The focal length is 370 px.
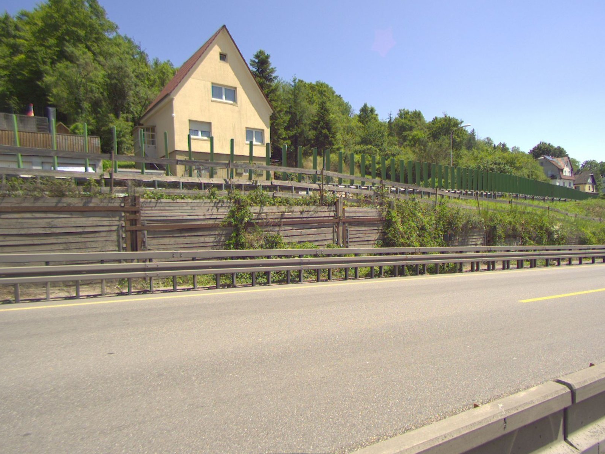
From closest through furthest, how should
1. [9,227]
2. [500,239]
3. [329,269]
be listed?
[9,227] < [329,269] < [500,239]

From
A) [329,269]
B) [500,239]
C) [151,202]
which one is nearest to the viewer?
[151,202]

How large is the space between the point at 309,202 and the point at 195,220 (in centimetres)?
376

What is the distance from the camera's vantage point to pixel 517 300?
309 inches

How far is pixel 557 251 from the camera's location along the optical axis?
56.5 feet

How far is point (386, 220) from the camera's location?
44.7 feet

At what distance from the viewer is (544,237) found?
65.2 ft

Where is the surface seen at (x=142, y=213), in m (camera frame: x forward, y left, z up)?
(9.38, 4.05, 0.34)

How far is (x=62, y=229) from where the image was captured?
27.9 feet

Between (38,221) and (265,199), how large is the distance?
5682mm

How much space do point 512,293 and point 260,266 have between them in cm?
616

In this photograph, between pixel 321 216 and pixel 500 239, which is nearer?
pixel 321 216

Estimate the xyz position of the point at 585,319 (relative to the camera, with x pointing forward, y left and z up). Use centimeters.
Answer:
(640, -486, -152)

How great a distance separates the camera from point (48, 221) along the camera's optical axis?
27.6ft

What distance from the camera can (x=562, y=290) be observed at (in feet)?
30.5

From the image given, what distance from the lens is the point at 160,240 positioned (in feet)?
31.5

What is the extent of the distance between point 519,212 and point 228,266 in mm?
16198

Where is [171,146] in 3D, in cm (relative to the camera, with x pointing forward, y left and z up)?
(2473, 874, 510)

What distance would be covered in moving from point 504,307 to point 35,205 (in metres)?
10.1

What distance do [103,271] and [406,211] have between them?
34.7ft

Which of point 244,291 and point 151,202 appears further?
point 151,202

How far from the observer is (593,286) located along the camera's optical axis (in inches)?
385

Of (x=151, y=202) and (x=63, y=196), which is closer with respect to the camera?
(x=63, y=196)
